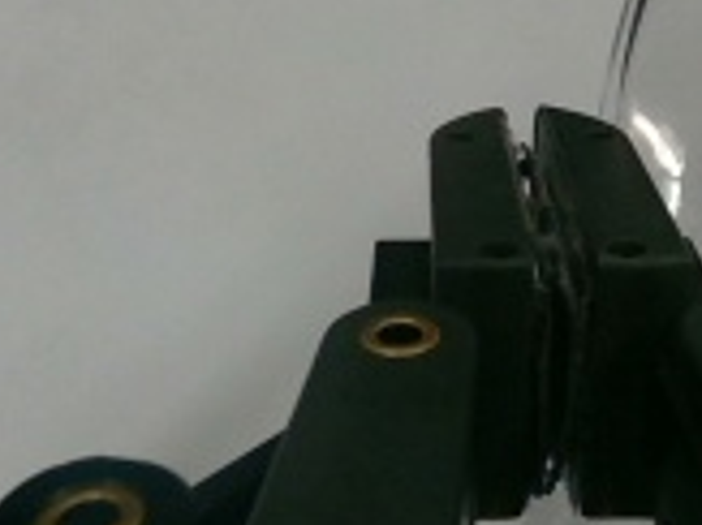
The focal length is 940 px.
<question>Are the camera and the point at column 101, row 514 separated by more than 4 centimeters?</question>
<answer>Yes.</answer>
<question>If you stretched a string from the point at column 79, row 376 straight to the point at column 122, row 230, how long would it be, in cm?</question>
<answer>Just about 4.9 centimeters.</answer>
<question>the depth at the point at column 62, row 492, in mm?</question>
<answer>I'd say 66 millimeters.</answer>
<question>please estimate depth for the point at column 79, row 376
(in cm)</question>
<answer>Around 25.3 centimeters.</answer>
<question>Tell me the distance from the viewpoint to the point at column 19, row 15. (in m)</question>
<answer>The camera is 0.339 meters from the point at column 19, row 15.</answer>
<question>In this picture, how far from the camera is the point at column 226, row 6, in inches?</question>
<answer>Close to 13.9 inches.</answer>
